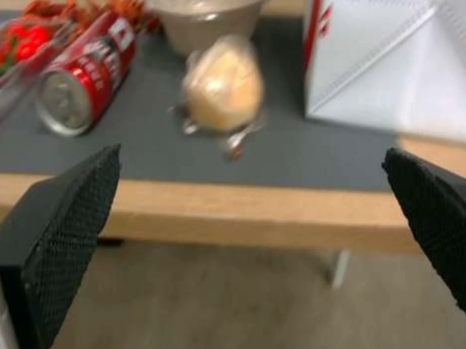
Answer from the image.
Prompt: Where along the depth axis is the red soda can at column 79, row 82, counting from the camera in centimeters?
Response: The distance from the camera to the red soda can at column 79, row 82 is 29.3cm.

Prompt: Work out how long the red soda can at column 79, row 82 is. (Unit: centimeters)
Response: Physically, the red soda can at column 79, row 82 is about 14.0cm in length.

